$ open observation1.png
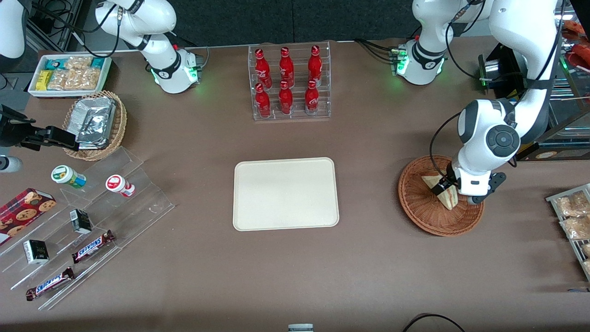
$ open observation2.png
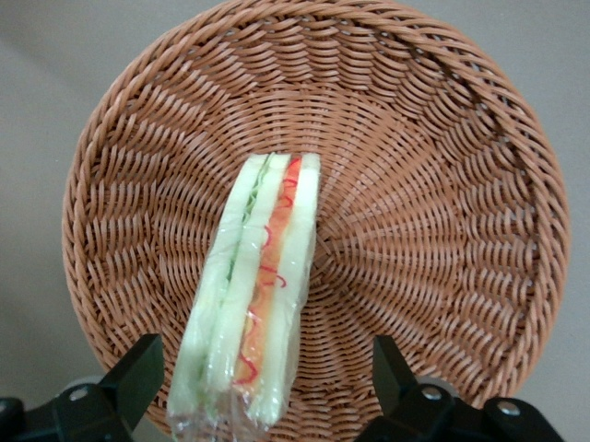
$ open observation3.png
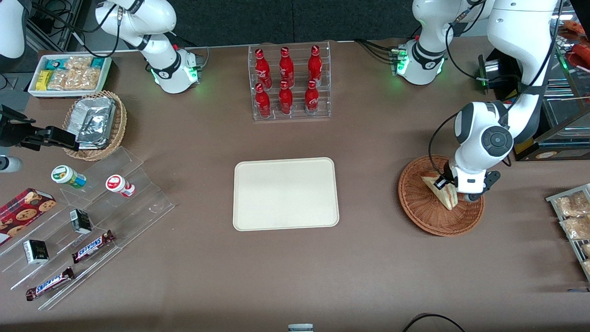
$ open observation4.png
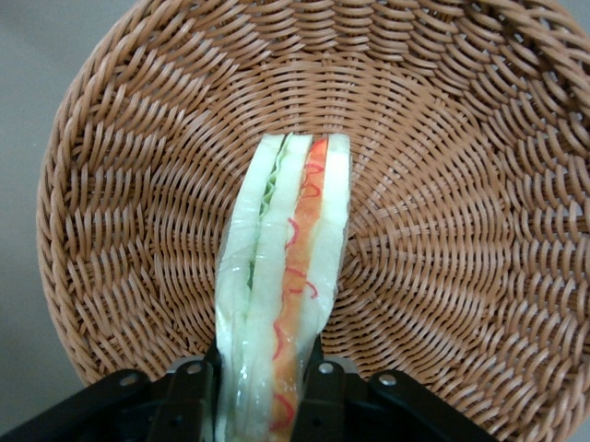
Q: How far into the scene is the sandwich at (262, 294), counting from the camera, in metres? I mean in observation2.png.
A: 0.166 m
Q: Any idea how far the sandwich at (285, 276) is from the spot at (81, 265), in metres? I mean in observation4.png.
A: 0.126 m
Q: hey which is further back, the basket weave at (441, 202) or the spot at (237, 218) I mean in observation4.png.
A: the basket weave at (441, 202)
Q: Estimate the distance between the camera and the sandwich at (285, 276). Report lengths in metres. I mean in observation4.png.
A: 0.139 m
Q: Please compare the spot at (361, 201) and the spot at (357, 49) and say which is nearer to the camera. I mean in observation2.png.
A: the spot at (357, 49)
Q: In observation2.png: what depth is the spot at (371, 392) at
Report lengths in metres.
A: 0.250 m
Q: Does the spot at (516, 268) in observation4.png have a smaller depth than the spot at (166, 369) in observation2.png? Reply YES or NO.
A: YES
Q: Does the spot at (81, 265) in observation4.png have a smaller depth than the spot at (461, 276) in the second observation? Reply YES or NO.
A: YES
